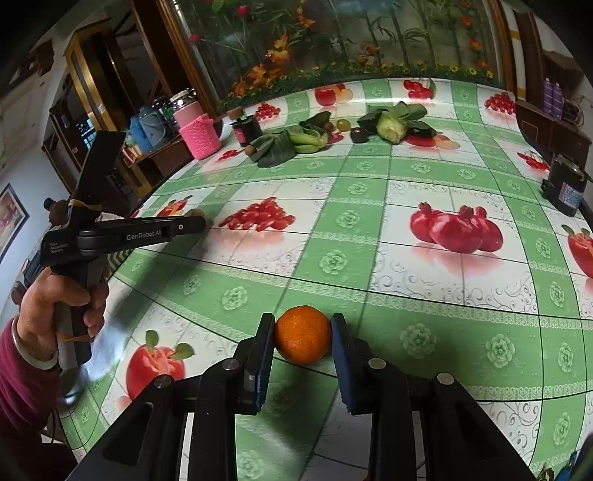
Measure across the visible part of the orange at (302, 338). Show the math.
Actual size ≈ 3.0 cm
Opposite edges: (302, 305), (302, 364)
Size in pixels = 364 - 305 = 59 px
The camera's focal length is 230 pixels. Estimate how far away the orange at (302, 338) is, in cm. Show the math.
Depth = focal length × actual size / size in pixels = 230 × 3.0 / 59 = 11.7 cm
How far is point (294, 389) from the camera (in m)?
0.118
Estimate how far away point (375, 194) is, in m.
0.212
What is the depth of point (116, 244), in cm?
12.7
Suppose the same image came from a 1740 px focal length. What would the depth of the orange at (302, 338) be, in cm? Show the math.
Depth = focal length × actual size / size in pixels = 1740 × 3.0 / 59 = 88.5 cm
